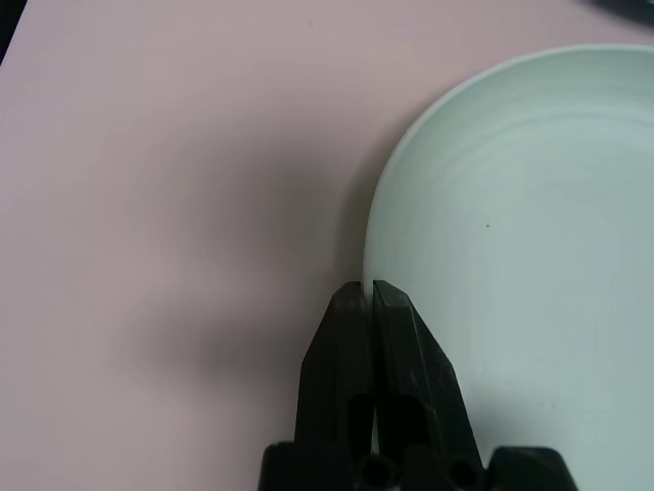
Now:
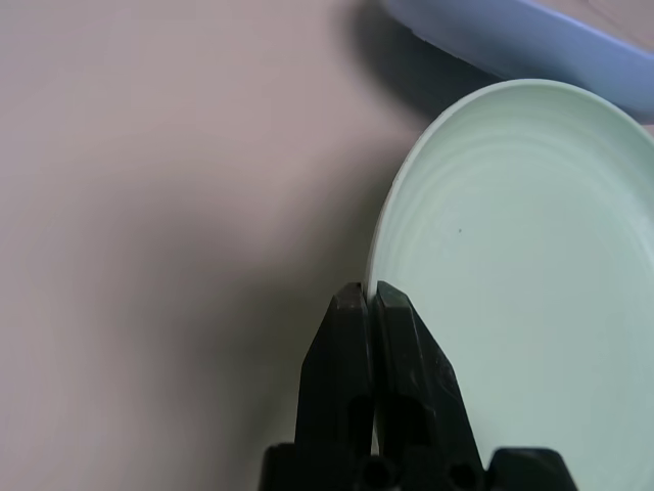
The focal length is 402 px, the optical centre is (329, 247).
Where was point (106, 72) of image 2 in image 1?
out of view
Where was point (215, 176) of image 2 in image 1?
out of view
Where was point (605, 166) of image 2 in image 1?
out of view
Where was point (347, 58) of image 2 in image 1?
out of view
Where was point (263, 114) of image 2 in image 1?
out of view
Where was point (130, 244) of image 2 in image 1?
[350, 64]
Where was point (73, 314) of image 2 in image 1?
[311, 151]
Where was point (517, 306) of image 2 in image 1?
out of view
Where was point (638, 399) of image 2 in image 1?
out of view
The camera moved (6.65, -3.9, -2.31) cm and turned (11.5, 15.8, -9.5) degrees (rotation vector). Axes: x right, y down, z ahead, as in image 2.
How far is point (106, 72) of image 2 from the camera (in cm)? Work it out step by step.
Match in image 1: out of view, so can't triangulate
Depth by eye: about 20.6 cm
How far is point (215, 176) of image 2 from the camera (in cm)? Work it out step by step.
Match in image 1: out of view, so can't triangulate
Depth by eye: about 21.0 cm
